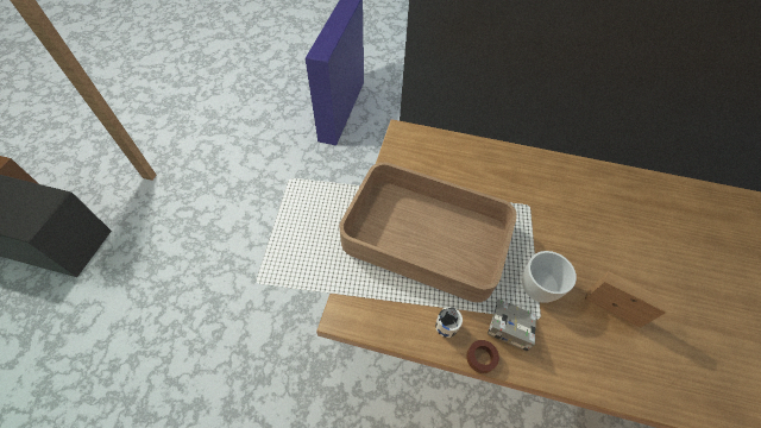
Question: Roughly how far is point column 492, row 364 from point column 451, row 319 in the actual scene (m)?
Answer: 0.105m

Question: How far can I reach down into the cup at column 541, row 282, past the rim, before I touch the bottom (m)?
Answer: 0.059m

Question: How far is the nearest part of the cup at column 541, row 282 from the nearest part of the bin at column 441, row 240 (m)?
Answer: 0.042m

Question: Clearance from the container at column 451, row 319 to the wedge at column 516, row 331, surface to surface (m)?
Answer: 0.053m

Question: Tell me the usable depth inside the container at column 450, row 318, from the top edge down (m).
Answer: 0.040m

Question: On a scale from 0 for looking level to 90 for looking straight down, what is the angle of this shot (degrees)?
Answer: 56 deg

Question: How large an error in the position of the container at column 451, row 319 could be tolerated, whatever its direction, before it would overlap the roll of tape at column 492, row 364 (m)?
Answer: 0.032m

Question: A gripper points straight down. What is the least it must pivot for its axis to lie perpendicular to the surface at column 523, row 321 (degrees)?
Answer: 28 deg

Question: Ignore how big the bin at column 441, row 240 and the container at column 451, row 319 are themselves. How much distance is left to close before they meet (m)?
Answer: 0.042m

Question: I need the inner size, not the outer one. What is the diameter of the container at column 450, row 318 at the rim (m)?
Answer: 0.035m

